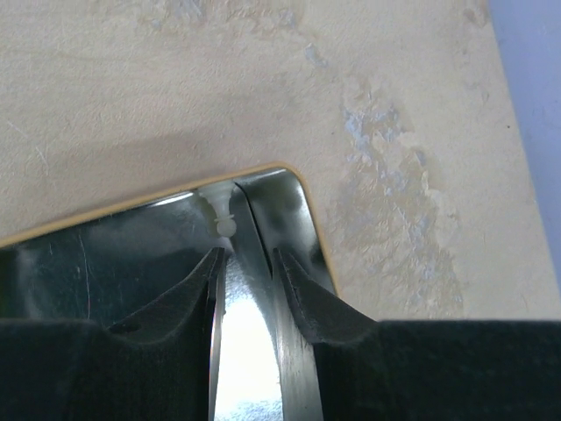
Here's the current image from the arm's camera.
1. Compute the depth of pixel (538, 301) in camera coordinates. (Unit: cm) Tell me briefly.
The depth is 29.7 cm.
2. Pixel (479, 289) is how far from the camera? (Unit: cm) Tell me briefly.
The depth is 26.2 cm.
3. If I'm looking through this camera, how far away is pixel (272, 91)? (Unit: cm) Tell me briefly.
Approximately 19.0 cm.
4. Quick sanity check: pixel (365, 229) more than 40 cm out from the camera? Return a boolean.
false
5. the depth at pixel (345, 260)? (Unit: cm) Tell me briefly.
20.6 cm or so.
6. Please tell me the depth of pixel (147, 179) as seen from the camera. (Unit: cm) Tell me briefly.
It's about 15.6 cm away.
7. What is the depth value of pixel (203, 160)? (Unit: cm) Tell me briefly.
I'd say 16.9 cm.
